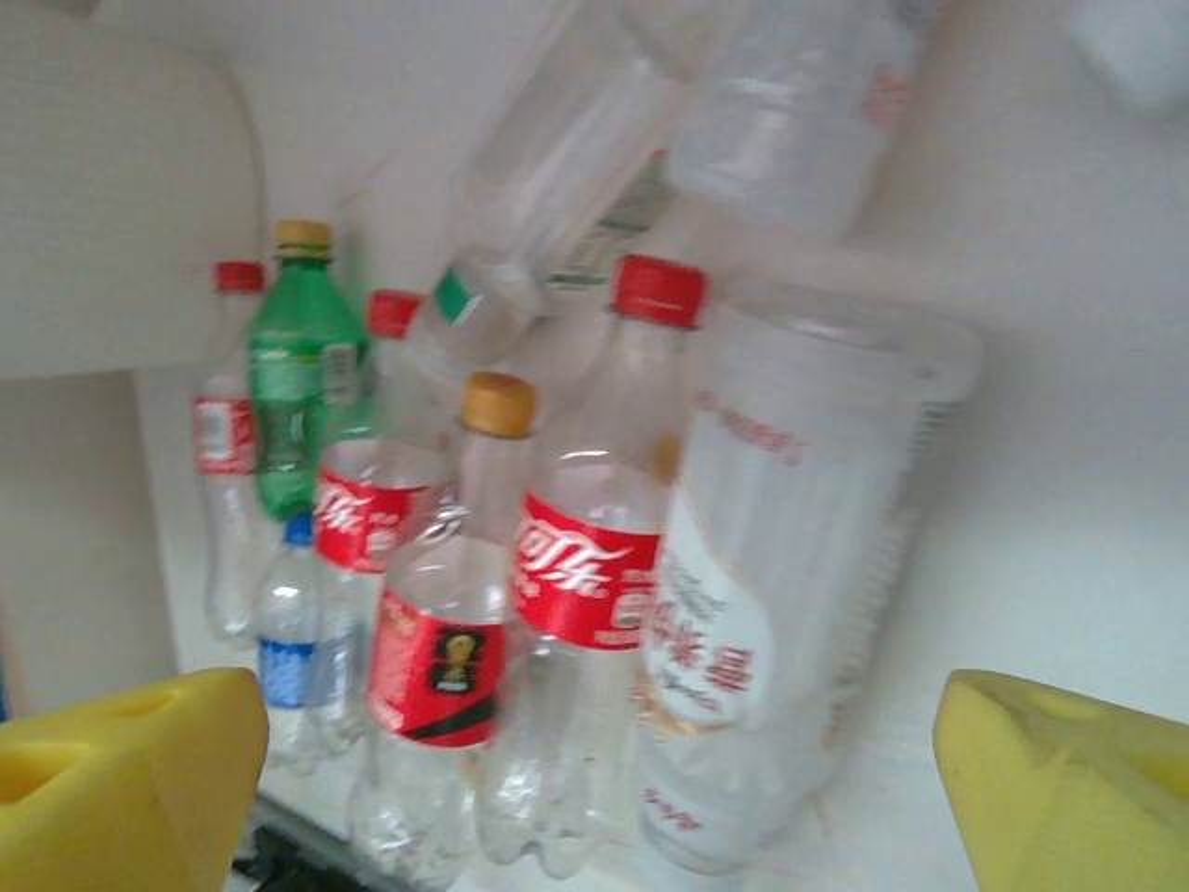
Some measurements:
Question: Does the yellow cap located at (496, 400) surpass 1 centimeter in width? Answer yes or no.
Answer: yes

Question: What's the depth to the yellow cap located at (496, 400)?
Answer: 0.280 meters

